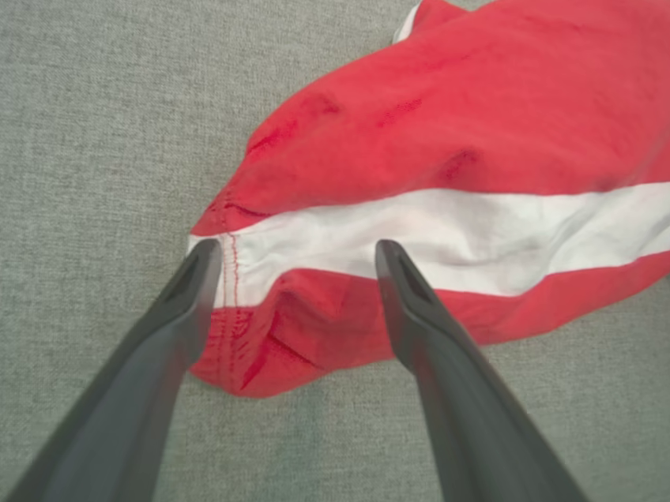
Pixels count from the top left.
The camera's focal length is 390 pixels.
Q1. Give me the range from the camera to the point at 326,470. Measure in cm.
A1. Roughly 14.1 centimeters from the viewpoint.

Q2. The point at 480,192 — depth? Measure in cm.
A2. Close to 12.6 centimeters.

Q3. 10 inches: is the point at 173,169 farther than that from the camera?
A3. no

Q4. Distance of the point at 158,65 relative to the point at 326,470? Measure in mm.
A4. Close to 166 millimeters.

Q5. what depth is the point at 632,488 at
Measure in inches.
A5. Approximately 8.0 inches.

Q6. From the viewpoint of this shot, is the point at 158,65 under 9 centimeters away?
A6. no

